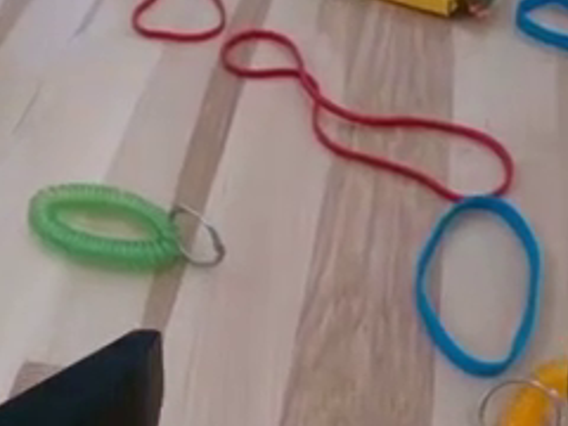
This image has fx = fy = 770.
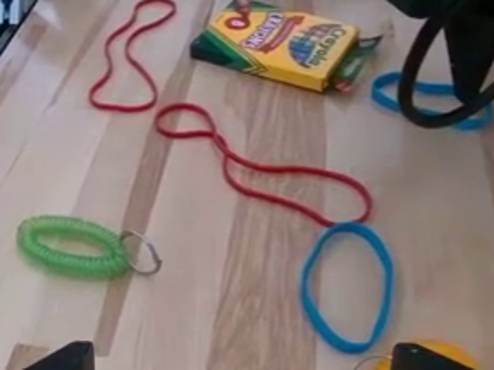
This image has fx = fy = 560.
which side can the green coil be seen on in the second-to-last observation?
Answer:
Left
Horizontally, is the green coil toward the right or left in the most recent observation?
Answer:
Left
